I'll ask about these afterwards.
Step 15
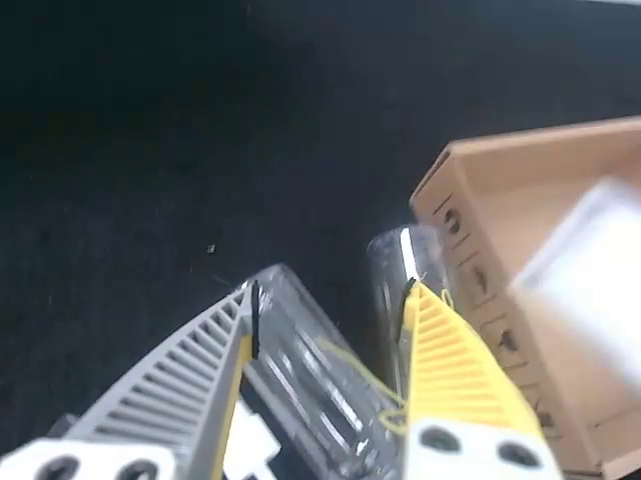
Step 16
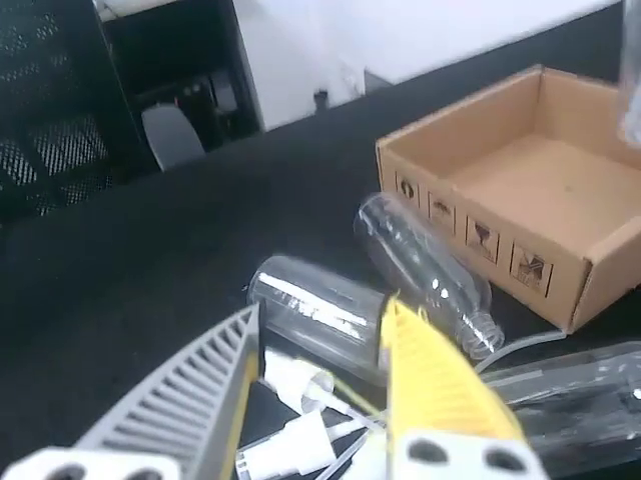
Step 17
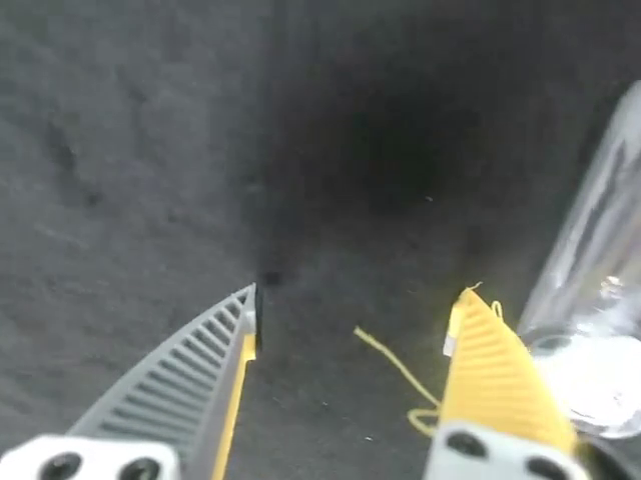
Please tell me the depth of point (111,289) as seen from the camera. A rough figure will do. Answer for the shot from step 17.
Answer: 14 cm
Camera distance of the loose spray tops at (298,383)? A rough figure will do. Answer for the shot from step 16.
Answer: 22 cm
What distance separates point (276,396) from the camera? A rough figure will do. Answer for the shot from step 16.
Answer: 24 cm
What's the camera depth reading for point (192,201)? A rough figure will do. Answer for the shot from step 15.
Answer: 25 cm
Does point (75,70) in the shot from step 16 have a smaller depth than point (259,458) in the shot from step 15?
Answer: nope
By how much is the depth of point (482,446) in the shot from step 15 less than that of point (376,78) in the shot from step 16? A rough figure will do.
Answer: 135 cm
